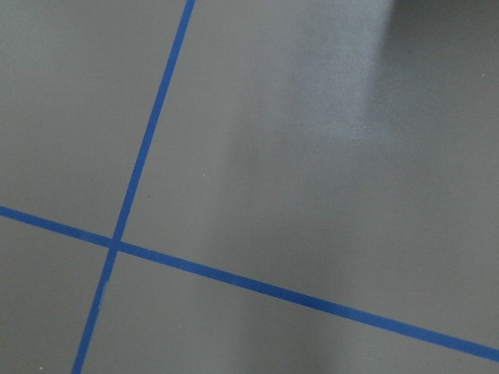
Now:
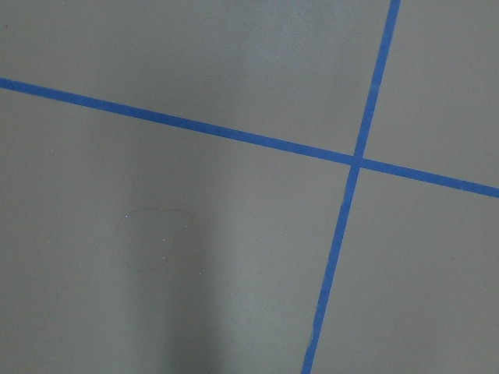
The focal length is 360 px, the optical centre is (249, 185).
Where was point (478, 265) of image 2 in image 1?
out of view
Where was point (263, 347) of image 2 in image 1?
out of view
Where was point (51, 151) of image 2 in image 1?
[179, 326]
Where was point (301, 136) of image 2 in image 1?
[463, 329]
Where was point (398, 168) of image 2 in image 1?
out of view
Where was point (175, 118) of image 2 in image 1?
[313, 298]
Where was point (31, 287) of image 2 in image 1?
out of view
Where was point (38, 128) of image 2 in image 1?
[168, 300]
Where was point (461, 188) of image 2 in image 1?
out of view
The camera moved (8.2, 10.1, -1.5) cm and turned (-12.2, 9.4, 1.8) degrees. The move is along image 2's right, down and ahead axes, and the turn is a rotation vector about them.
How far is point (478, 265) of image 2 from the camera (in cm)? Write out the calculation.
Match in image 1: out of view, so can't triangulate
Depth by eye ≈ 39.2 cm
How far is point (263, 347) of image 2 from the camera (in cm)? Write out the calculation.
Match in image 1: out of view, so can't triangulate
Depth by eye ≈ 39.5 cm
